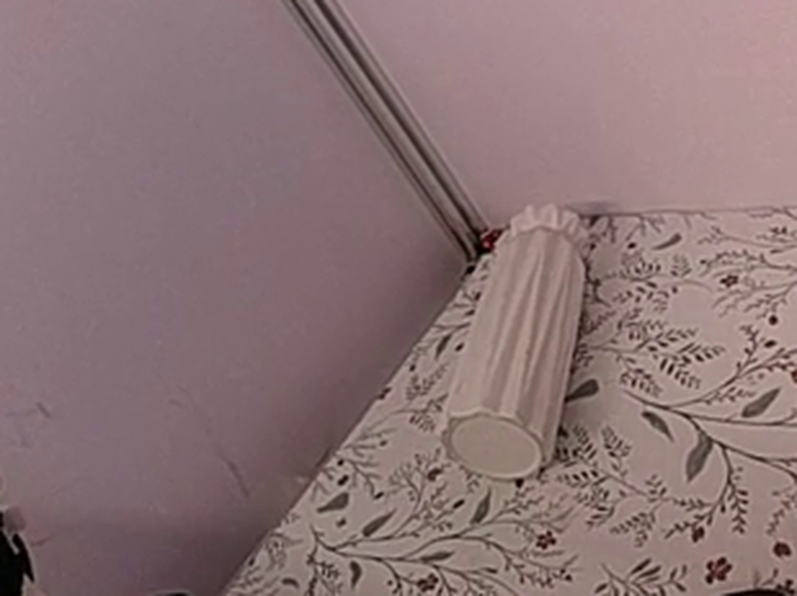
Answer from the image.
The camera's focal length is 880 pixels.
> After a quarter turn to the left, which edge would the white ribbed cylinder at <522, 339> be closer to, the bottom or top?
top
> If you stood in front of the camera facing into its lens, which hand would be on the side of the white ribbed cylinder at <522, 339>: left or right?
left
